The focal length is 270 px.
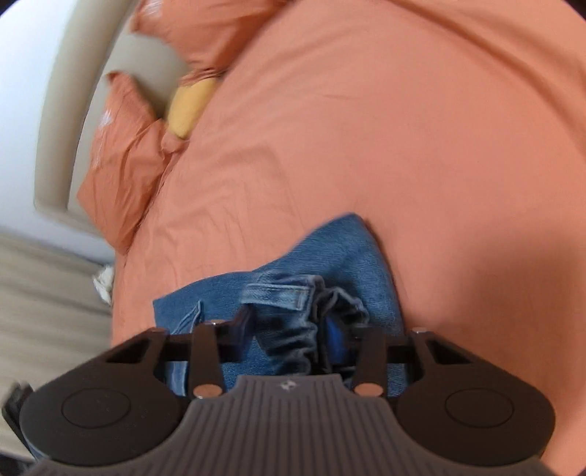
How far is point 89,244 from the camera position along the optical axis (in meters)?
1.375

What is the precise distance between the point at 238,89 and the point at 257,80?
72 millimetres

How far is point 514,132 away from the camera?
12.7cm

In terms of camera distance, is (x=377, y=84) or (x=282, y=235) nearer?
(x=377, y=84)

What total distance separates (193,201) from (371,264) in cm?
42.8

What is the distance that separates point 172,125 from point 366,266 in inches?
27.53

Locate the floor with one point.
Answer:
[47,292]

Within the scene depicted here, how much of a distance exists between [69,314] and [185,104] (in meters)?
1.453

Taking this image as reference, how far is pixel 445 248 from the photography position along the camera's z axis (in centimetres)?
16.1

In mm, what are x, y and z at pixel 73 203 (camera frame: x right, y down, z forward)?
(-1116, -211, 1007)

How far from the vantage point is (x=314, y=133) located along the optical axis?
0.276 meters

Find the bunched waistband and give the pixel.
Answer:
(293,325)

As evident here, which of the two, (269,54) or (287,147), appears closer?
(287,147)

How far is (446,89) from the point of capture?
16.9 cm

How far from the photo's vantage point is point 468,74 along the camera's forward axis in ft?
0.500

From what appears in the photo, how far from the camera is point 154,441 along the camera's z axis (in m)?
0.036

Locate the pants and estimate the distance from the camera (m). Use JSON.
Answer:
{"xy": [351, 256], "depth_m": 0.161}

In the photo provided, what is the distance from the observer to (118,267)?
1122mm

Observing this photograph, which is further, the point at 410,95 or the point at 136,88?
the point at 136,88

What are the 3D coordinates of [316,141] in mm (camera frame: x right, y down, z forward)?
(21, -110, 271)
